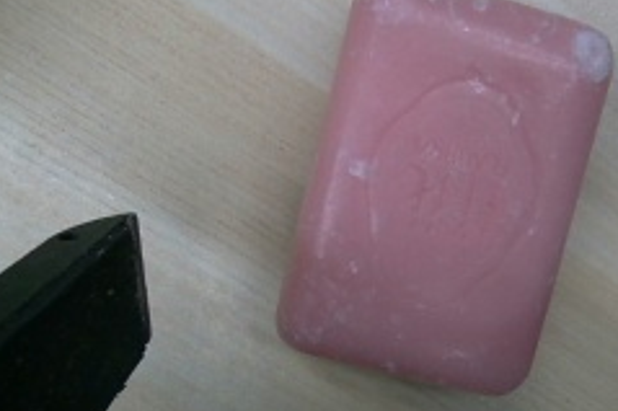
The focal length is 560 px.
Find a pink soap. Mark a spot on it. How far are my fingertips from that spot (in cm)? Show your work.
Where the fingertips would meet: at (413, 228), depth ≈ 11.2 cm
Pink soap: at (446, 177), depth ≈ 10.4 cm
Ahead = object depth - fingertip depth = 10.4 - 11.2 = -0.8 cm
Right of the fingertips ≈ 0.5 cm
Down from the fingertips ≈ -1.0 cm
Total distance = √(ahead² + right² + down²) = √((-0.8)² + 0.5² + (-1.0)²) = 1.4 cm
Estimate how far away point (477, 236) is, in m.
0.10
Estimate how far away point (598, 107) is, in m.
0.11
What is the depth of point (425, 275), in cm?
10.5
